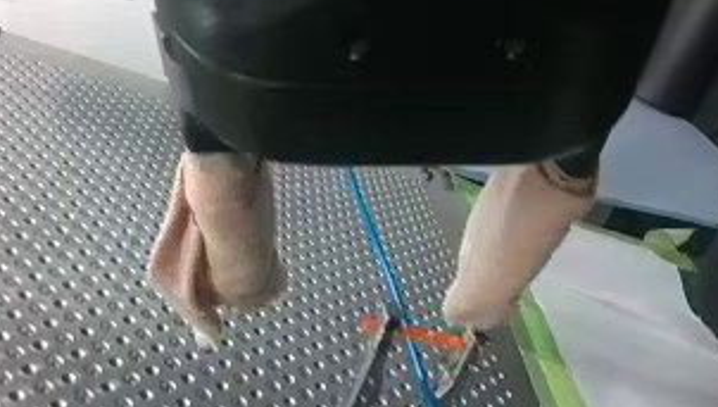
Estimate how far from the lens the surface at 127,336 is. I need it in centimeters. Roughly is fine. About 41 cm.
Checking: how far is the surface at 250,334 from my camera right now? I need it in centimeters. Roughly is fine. About 45 cm.
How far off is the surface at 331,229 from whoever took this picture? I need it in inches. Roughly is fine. About 25 in.
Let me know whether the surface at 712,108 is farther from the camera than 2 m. No.
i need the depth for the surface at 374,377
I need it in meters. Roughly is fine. About 0.21 m.
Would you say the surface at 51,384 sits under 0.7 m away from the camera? Yes.
